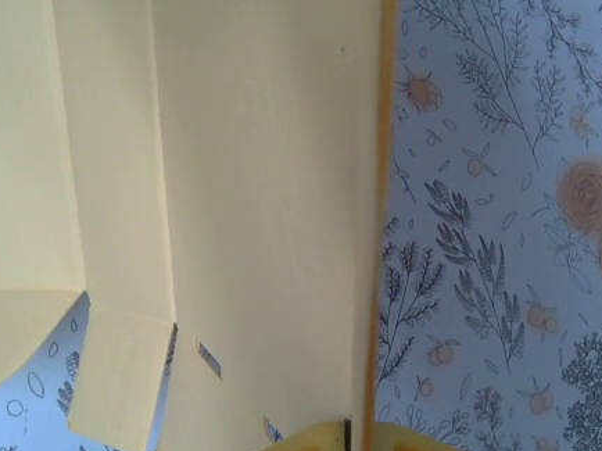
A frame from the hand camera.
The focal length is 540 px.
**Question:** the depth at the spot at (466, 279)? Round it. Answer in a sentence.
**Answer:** The z-distance from the camera to the spot at (466, 279) is 28 centimetres.

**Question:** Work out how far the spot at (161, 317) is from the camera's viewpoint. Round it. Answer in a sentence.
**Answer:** The image puts the spot at (161, 317) at a depth of 19 centimetres.

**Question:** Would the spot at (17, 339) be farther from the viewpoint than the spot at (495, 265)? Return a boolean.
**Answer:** false

